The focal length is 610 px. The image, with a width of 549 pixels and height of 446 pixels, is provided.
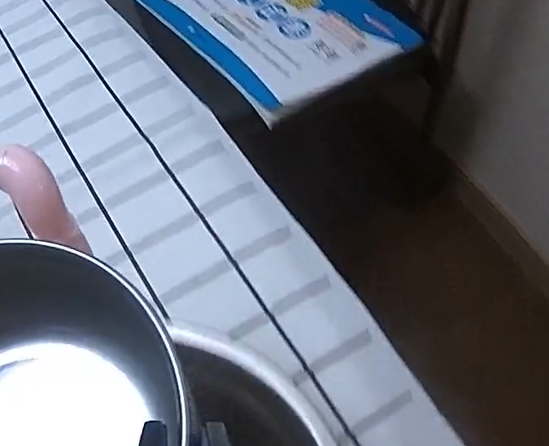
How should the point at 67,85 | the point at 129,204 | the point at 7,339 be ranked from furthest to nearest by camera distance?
the point at 67,85, the point at 129,204, the point at 7,339

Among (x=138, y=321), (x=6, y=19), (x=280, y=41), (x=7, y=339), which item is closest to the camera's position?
(x=138, y=321)

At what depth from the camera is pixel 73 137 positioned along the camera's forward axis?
404 millimetres

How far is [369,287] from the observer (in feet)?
3.825

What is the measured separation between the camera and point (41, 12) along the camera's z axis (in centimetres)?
49.1

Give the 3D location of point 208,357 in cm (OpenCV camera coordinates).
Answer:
(-2.7, 5.6, 24.8)

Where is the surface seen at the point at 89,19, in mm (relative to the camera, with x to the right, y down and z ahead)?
(-150, -176, 477)

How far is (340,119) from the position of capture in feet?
4.360

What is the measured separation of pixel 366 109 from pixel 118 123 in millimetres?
976

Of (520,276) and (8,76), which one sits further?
(520,276)

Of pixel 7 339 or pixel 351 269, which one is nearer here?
pixel 7 339

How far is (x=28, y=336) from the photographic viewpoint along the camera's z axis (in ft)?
0.591

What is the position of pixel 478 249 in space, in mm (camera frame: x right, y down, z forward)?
(427, 46, 1212)

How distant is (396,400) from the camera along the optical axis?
0.298 metres

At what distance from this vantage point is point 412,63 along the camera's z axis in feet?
3.016

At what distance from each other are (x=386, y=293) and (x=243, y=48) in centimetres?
54.7

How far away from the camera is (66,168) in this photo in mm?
389

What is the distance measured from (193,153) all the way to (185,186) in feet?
0.090

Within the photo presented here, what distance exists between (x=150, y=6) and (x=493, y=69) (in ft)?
1.972

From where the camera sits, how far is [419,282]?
117.4cm

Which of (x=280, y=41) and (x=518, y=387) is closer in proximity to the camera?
(x=280, y=41)

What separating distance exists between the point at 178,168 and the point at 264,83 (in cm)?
48.6
